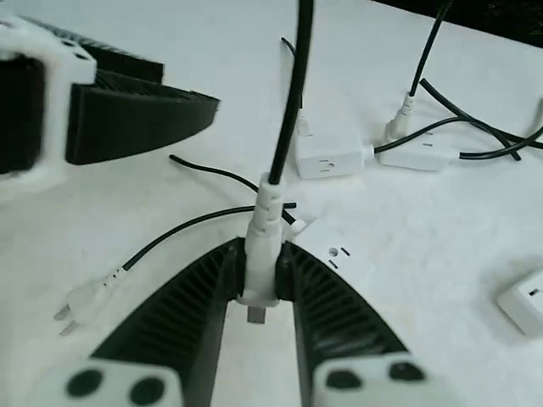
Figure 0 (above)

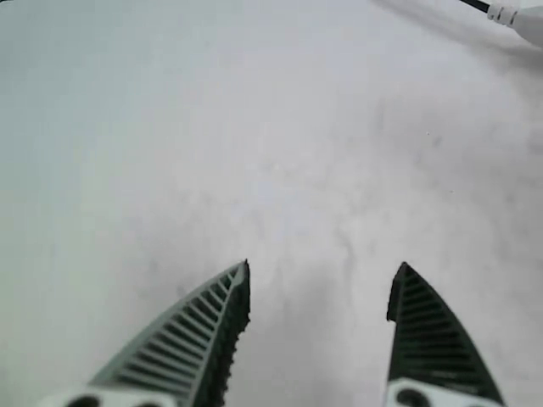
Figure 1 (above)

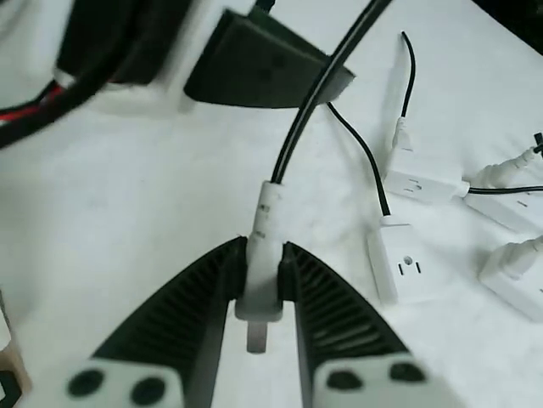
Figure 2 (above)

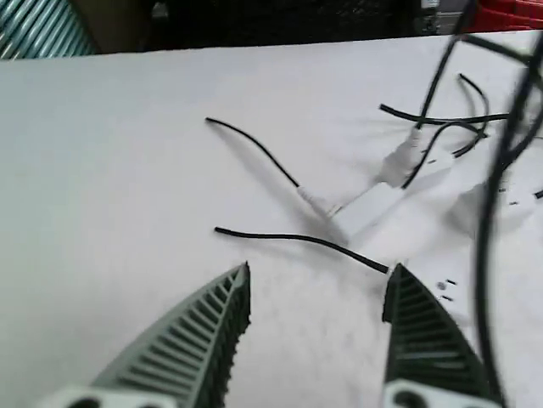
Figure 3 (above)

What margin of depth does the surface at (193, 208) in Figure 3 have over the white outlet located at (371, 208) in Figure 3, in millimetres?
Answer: Roughly 45 millimeters farther from the camera.
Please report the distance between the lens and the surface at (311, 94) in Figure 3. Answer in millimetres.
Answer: Roughly 370 millimeters from the viewpoint.
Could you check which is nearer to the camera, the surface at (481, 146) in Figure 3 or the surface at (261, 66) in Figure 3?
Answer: The surface at (481, 146) in Figure 3, by the look of it.
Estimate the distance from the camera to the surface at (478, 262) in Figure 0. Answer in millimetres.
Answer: About 251 millimeters from the camera.
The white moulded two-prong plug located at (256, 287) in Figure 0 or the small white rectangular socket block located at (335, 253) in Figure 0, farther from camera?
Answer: It's the small white rectangular socket block.
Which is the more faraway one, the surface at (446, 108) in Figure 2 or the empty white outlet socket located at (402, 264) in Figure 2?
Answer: The surface at (446, 108) in Figure 2, it's more distant.
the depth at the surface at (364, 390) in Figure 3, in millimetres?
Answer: Close to 223 millimeters.
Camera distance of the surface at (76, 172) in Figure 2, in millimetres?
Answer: Roughly 260 millimeters.
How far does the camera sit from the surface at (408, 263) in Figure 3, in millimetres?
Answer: The camera is 266 millimeters from the surface at (408, 263) in Figure 3.
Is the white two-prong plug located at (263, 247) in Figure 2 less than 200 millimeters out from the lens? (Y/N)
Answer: Y.
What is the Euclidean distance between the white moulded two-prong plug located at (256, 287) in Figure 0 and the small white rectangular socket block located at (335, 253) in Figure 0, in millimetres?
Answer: Straight line: 122 millimeters.
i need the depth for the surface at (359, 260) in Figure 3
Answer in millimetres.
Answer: 256 millimeters.
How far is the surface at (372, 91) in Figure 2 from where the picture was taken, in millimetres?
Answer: The depth is 340 millimeters.
